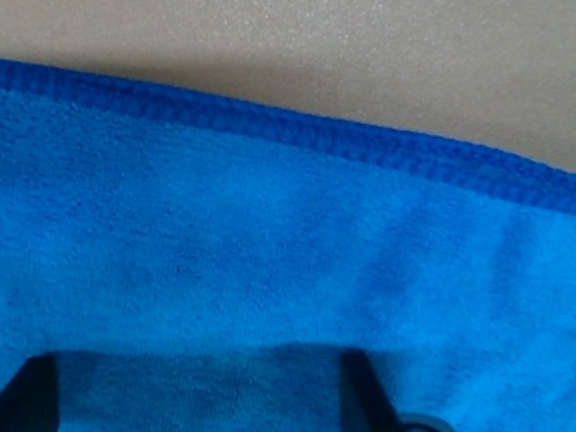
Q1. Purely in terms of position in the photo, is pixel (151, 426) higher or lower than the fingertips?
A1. Lower

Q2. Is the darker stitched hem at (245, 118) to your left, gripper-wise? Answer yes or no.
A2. No

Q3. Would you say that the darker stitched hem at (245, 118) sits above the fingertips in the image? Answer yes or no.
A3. Yes

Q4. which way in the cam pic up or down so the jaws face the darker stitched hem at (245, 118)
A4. up

